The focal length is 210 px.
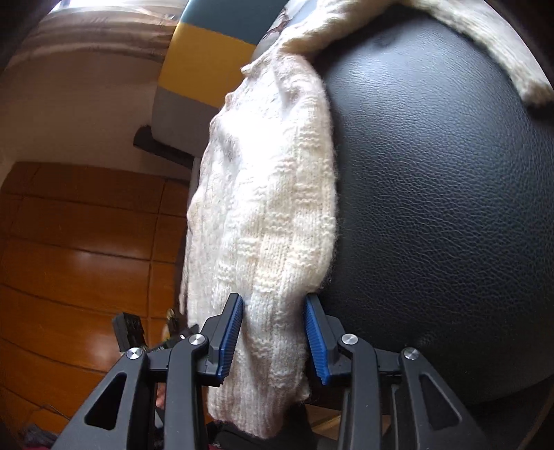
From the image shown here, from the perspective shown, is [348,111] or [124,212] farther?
[124,212]

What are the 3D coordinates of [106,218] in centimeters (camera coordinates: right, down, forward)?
(-125.2, -16.6, 125.3)

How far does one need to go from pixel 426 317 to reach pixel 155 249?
5.174 feet

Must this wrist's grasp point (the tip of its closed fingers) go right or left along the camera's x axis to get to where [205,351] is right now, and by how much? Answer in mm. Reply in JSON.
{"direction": "left", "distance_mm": 28}

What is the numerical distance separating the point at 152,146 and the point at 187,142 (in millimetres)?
287

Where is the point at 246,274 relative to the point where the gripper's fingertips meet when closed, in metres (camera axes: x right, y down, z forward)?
(-0.017, -0.015, 0.003)

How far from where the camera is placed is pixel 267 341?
11.9cm

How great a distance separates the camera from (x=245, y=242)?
5.39 inches

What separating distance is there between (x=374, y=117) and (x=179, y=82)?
1.07m

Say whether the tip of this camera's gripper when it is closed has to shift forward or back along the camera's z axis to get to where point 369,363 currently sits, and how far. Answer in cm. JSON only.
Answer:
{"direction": "back", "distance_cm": 6.6}

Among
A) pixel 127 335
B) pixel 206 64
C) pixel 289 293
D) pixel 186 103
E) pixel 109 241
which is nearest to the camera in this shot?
pixel 289 293

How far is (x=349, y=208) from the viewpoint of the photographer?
0.13 meters

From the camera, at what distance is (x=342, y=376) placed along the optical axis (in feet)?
0.22

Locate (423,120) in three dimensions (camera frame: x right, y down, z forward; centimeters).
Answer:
(8.6, -6.8, 8.4)

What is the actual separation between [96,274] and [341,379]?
164.1 centimetres

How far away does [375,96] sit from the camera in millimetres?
114

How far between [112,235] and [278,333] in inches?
63.87

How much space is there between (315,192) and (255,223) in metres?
0.04

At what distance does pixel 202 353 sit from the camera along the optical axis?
0.249 feet

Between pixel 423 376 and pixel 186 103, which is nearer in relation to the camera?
pixel 423 376

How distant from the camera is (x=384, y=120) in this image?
0.356 ft

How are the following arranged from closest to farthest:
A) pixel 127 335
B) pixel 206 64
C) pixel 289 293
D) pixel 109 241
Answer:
pixel 289 293 → pixel 127 335 → pixel 206 64 → pixel 109 241

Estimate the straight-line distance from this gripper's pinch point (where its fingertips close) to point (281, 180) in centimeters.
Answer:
7.5

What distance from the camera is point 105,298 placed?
109.5 cm

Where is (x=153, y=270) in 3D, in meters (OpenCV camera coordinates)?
(-0.821, 0.209, 1.319)

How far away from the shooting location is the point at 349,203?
13.1cm

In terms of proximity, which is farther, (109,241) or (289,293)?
(109,241)
